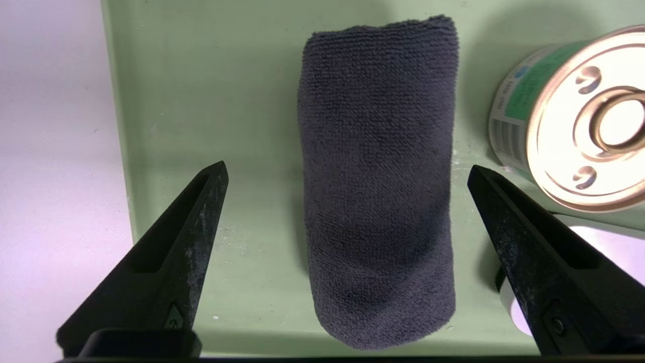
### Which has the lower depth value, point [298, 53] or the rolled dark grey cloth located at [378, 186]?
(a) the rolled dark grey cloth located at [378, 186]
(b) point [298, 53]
a

